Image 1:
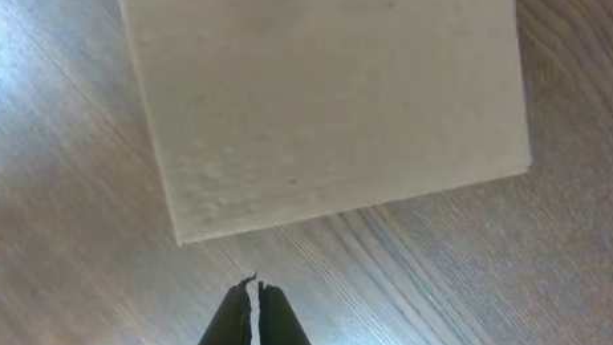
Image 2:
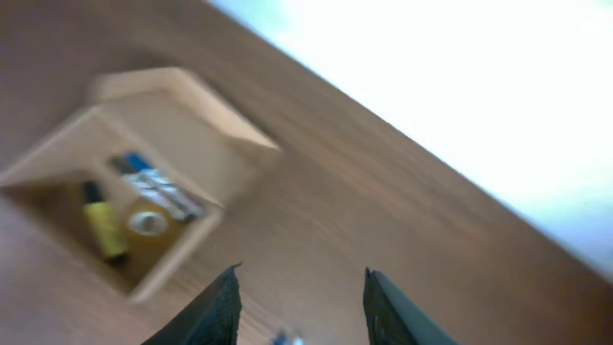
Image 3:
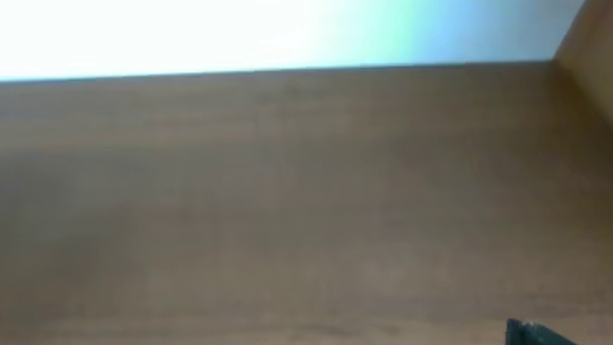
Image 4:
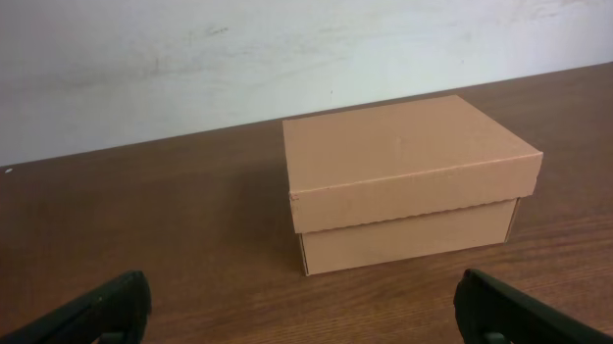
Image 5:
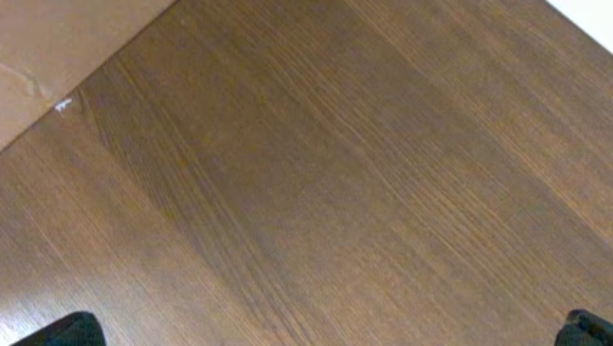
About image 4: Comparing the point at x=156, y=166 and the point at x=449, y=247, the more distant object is the point at x=156, y=166.
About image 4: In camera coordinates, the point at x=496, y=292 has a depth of 7.6 cm.
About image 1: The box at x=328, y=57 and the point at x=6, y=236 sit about 31.2 cm from each other.
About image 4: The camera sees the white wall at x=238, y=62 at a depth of 56.0 cm.
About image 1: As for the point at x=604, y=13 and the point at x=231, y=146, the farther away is the point at x=604, y=13.
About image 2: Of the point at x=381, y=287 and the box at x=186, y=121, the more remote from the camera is the box at x=186, y=121.
